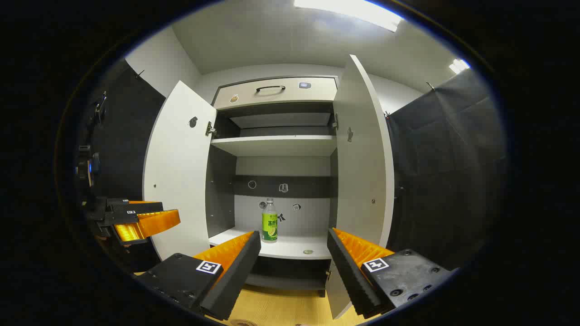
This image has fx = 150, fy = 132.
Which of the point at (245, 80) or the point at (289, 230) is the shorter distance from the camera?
point at (245, 80)
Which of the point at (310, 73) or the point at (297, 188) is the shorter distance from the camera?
point at (297, 188)
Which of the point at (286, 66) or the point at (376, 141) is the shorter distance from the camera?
point at (376, 141)
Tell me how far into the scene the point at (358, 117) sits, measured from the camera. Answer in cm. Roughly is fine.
26
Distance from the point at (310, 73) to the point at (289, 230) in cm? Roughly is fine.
194
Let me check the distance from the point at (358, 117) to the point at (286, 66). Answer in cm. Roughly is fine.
194
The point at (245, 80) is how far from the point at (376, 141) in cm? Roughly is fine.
63
